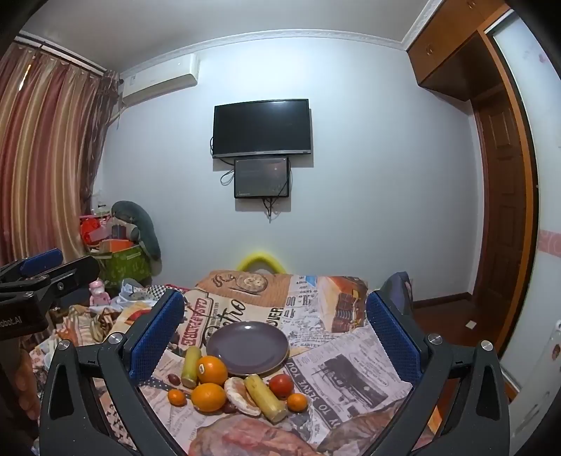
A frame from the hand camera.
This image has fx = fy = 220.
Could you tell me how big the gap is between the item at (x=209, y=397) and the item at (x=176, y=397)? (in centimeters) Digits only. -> 1.6
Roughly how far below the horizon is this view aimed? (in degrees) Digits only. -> 10
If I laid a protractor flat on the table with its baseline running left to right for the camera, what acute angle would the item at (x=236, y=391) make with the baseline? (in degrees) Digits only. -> 62
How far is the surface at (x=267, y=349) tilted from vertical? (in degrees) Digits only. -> 80
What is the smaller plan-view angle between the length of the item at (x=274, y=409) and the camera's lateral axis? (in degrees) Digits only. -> 52
